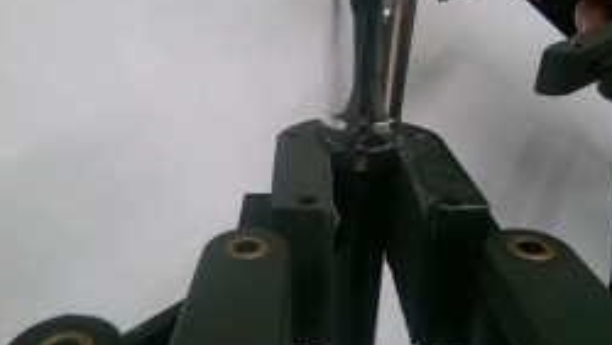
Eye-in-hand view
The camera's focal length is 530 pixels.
(1) Tell me the distance from the viewpoint to the surface at column 314, row 307. Answer in cm. Leave out the unit.
Solution: 8.1
(2) From where the camera sits, does the surface at column 25, row 15 lie nearer than the surface at column 446, row 111? True or false?
Solution: true
(3) Tell me the distance from the camera to the surface at column 55, row 111. Answer in cm. Leave out the unit.
Solution: 18.5
(4) Looking at this photo, what's the depth of the surface at column 211, row 165 (cm)? Leave out the unit.
Solution: 20.8
(5) Distance of the surface at column 236, row 140 from the lens (cm)? Leave out the unit.
Solution: 22.1
